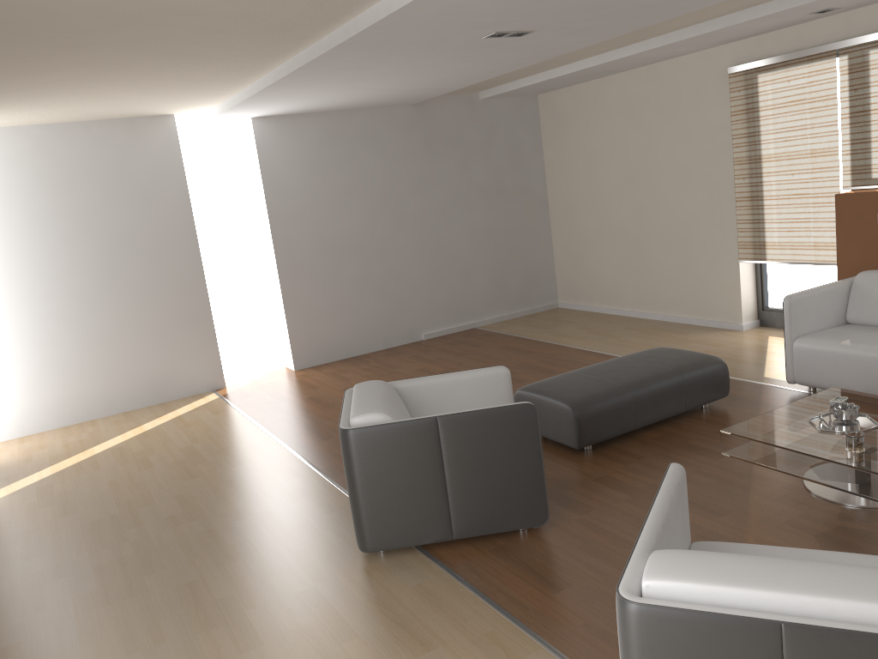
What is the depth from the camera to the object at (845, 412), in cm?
371.2
